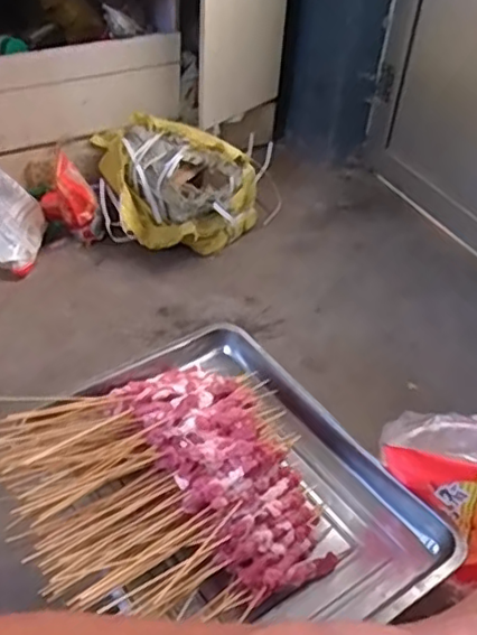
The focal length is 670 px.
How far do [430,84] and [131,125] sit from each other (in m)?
0.69

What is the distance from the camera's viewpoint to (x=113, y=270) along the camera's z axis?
4.634 feet

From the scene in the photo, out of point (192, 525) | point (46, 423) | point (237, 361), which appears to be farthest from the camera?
point (237, 361)

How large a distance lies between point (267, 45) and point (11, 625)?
61.97 inches

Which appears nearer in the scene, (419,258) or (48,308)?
(48,308)

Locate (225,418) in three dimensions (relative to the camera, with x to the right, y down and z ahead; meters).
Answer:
(-0.016, 0.110, 0.717)

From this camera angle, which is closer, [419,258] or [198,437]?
[198,437]

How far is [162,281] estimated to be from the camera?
1.41 meters

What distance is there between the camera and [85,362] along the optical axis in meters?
1.23

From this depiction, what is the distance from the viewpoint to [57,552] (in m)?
0.62

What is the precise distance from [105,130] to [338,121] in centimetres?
59.6

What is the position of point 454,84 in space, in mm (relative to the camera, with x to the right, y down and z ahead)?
(477, -517, 1559)

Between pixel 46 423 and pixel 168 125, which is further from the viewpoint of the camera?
pixel 168 125

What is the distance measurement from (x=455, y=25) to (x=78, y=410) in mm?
1216

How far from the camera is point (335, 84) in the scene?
5.601 ft

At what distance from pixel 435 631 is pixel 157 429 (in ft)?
1.48

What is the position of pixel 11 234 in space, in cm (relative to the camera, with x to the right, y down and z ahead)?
(-48.2, -17.2, 139.5)

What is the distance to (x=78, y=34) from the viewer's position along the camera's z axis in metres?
1.48

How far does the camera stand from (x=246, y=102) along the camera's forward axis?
5.592 ft

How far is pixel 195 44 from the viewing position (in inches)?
60.76

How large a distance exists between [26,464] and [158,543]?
0.558 ft

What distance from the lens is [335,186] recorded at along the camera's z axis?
1.71m

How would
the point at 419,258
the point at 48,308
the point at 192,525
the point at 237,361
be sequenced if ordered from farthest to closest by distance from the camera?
1. the point at 419,258
2. the point at 48,308
3. the point at 237,361
4. the point at 192,525
